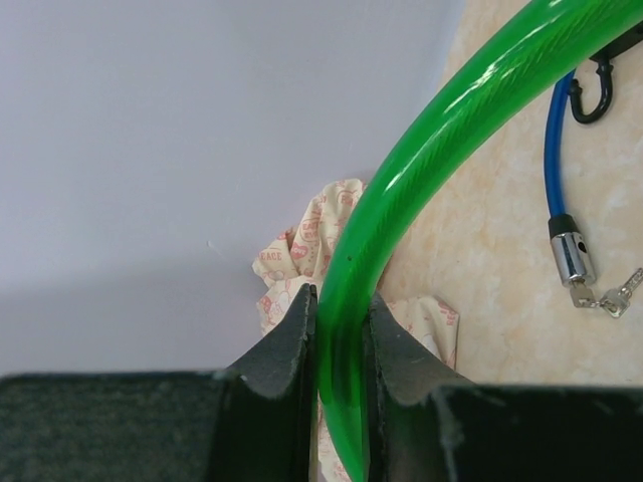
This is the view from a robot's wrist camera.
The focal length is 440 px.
The spot at pixel (247, 312) sits 69.2 cm from the camera.
Along the camera's viewing axis, the spot at pixel (440, 211) is 55.3 cm out.
The straight-line distance between the spot at pixel (440, 211) and the spot at pixel (87, 97) is 46.6 cm.
Comparing how far the spot at pixel (87, 97) and the spot at pixel (352, 253) are from the camera, the nearer is the spot at pixel (352, 253).
The distance from the camera to the spot at pixel (262, 161) is 62.7 cm.
